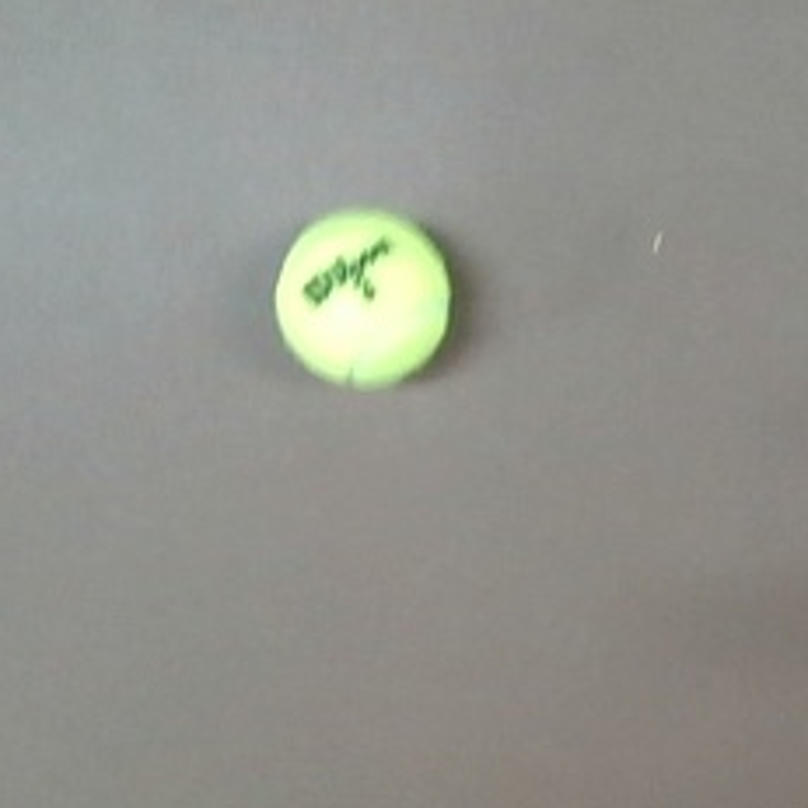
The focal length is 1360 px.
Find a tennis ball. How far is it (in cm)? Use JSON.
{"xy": [362, 299], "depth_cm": 52.2}
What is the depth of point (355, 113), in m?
0.570
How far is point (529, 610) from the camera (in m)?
0.607
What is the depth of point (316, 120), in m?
0.571
